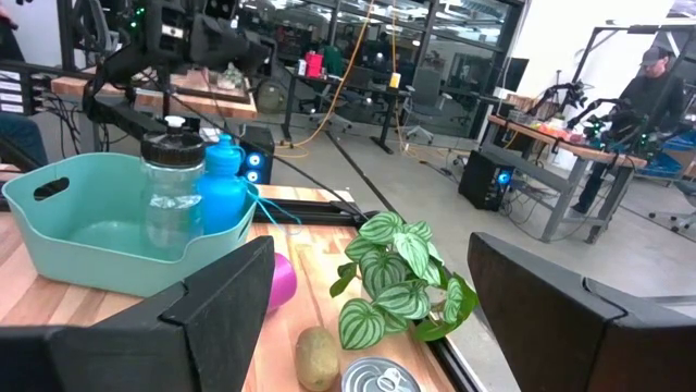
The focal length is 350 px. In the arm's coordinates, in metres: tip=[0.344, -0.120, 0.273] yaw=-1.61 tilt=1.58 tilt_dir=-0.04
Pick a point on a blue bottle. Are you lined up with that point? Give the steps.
Blue bottle: at (223, 179)
Where the gripper would land, going straight down: below the picture
Error right in the picture ≈ -0.160 m
Error up in the picture ≈ 0.365 m
Picture right, in the arm's axes = (cos(yaw), sin(yaw)) = (cos(-1.61), sin(-1.61)) = (-0.039, -0.999)
Picture up, in the arm's axes = (-sin(yaw), cos(yaw)) = (0.999, -0.039)
Move = error right × picture right + error up × picture up = -0.160 × (-0.039, -0.999) + 0.365 × (0.999, -0.039) = (0.371, 0.146) m
Target = tip + move = (0.344, -0.120) + (0.371, 0.146) = (0.715, 0.026) m
Length of the move = √(0.371² + 0.146²) = 0.399 m
Lined up (within 0.02 m)? 0.399 ≥ 0.02, so no
